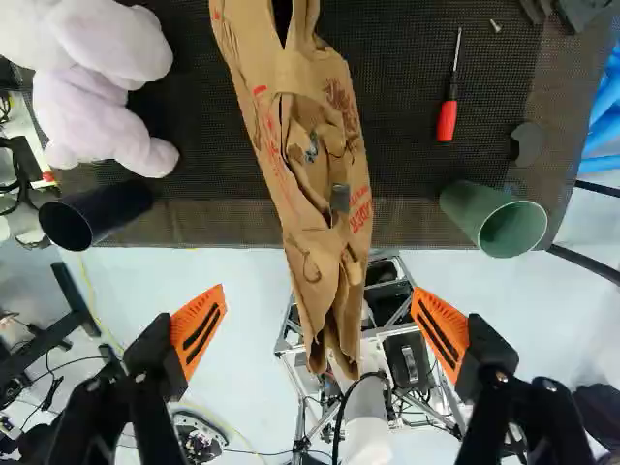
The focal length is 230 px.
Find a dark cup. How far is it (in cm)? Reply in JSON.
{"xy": [95, 214], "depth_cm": 36.2}
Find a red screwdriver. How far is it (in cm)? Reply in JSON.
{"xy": [447, 118], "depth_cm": 38.4}
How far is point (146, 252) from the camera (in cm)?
132.4
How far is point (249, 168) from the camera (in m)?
0.459
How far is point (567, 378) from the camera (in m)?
1.474
